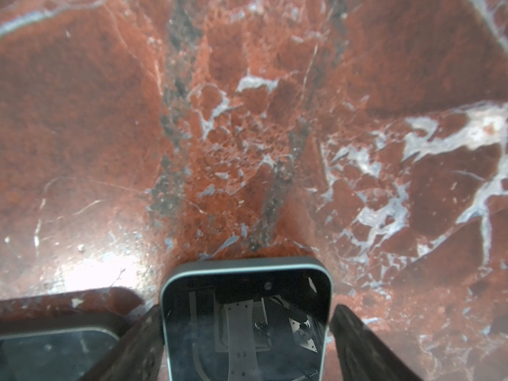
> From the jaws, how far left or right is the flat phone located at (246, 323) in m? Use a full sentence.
Lining my fingers up with the flat phone located at (246, 323) takes a sideways move of 0.001 m right.
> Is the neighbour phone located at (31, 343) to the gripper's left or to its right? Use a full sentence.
The neighbour phone located at (31, 343) is positioned to the gripper's left.
